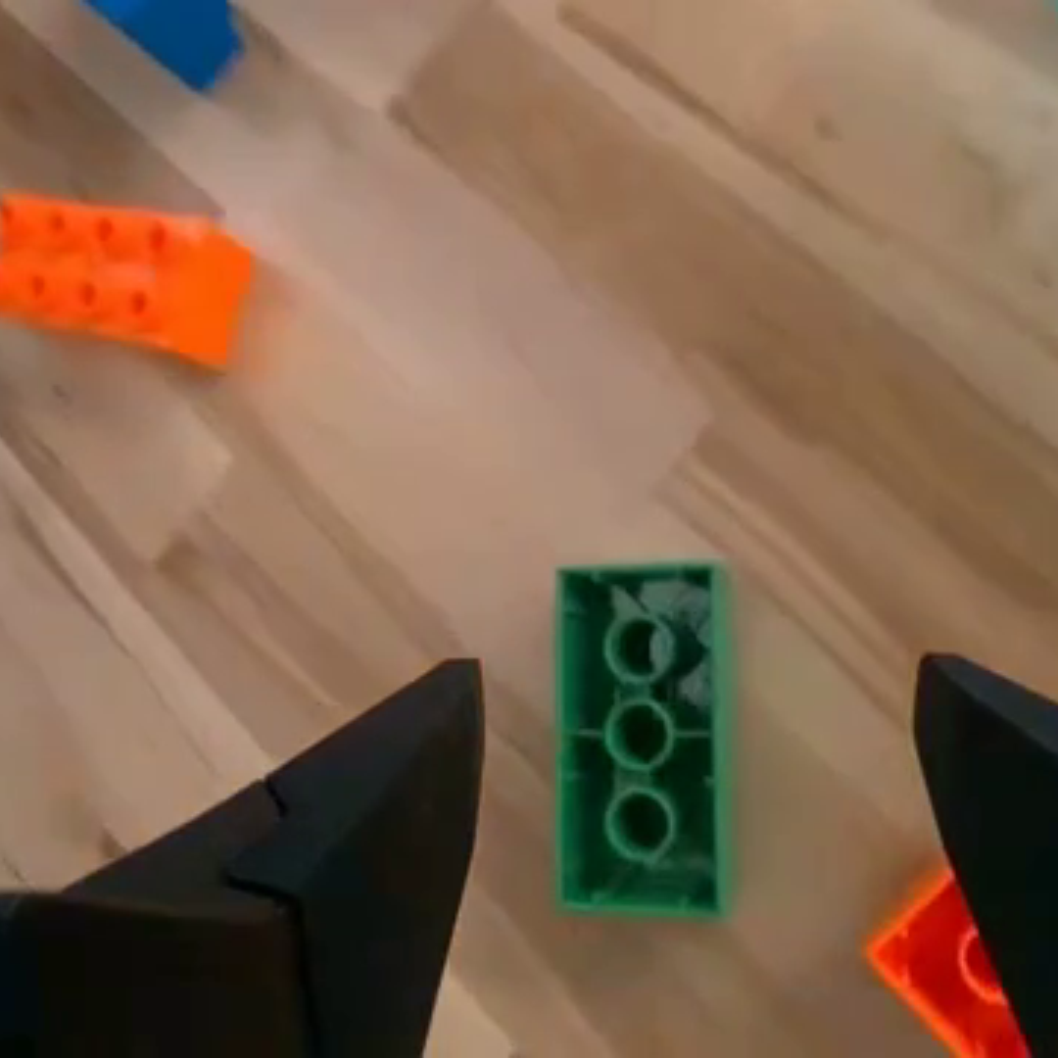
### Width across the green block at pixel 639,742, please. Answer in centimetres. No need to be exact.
3 centimetres

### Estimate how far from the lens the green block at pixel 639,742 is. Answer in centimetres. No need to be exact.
19 centimetres

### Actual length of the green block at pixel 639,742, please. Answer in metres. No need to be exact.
0.07 metres

